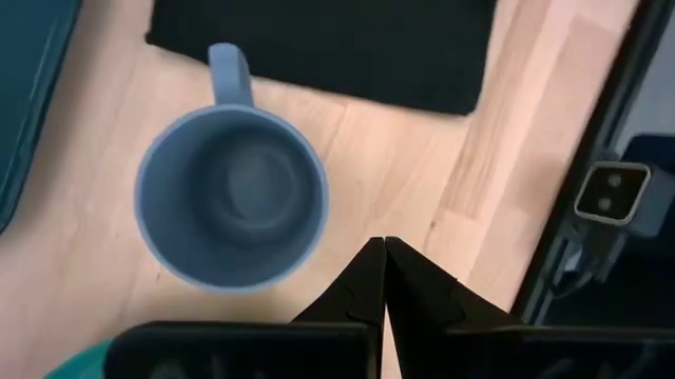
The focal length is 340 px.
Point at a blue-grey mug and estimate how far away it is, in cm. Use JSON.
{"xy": [230, 201], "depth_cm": 23.6}
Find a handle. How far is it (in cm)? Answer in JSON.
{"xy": [230, 77], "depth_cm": 15.8}
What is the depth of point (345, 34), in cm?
23.9
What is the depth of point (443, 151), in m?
0.259
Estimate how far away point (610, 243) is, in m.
0.243
